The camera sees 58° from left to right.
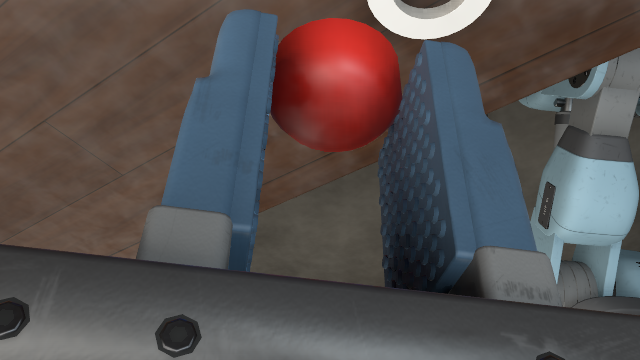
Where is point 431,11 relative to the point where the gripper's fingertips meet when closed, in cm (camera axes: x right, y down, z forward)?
(10.5, -14.4, 42.8)

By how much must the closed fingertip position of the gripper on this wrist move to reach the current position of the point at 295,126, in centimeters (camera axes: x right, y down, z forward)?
(-0.9, 0.7, -0.3)

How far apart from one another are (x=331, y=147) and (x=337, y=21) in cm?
2.8

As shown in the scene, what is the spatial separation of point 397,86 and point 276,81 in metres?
0.026

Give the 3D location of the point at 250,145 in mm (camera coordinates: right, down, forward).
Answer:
(-11, -5, 90)

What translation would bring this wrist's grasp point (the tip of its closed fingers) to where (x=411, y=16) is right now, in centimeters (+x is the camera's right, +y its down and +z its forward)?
(8.4, -13.7, 41.9)

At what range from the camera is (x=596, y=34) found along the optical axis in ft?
1.901

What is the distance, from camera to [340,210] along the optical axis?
2.091 m

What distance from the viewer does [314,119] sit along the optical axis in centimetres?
12.3

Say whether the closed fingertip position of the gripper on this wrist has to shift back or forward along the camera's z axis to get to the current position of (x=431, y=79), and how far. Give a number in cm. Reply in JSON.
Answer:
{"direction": "back", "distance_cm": 2.1}

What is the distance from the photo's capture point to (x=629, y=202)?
100.3 centimetres

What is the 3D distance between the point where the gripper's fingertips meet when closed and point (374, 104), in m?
0.012

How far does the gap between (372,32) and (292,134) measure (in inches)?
1.12

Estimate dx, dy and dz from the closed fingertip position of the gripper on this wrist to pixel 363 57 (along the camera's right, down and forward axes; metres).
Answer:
(0.006, -0.006, -0.013)

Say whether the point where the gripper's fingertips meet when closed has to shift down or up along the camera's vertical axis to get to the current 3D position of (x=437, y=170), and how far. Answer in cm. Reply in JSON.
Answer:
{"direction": "down", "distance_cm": 1.8}

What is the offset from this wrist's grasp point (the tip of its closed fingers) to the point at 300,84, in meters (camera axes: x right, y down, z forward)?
(-0.007, 0.000, -0.011)

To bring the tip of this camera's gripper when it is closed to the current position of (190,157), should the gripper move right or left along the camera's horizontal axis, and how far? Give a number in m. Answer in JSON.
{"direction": "left", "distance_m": 0.023}

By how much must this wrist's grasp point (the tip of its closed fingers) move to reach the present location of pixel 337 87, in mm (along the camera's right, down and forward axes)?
(0, 0, -12)

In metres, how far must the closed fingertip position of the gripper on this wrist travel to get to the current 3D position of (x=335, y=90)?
0.012

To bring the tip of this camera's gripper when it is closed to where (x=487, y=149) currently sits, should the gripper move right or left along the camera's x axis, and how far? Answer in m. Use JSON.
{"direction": "right", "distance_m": 0.025}
